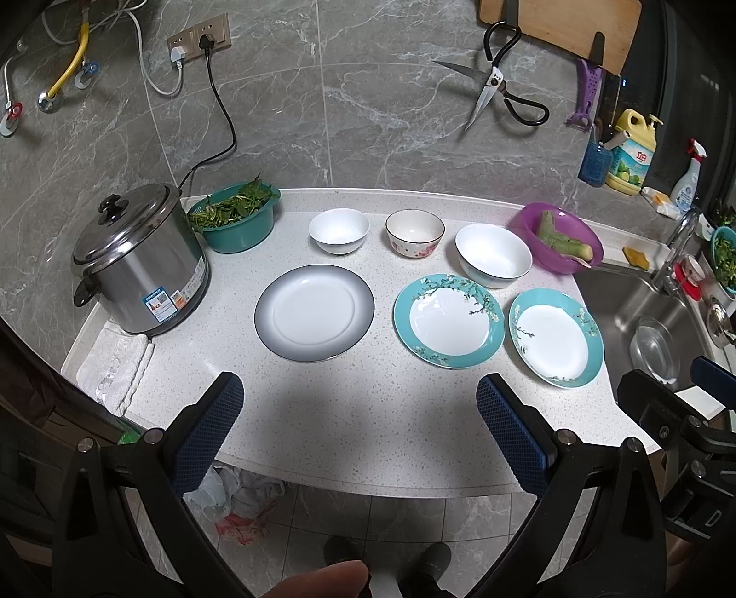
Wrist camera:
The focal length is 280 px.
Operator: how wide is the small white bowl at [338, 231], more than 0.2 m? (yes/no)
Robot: no
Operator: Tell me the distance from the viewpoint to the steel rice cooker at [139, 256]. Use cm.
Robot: approx. 32.6 cm
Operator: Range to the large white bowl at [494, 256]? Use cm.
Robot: approx. 51.4 cm
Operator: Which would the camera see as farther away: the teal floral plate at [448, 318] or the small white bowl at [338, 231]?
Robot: the small white bowl
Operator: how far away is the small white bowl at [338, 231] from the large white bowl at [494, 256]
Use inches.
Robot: approx. 12.5 in
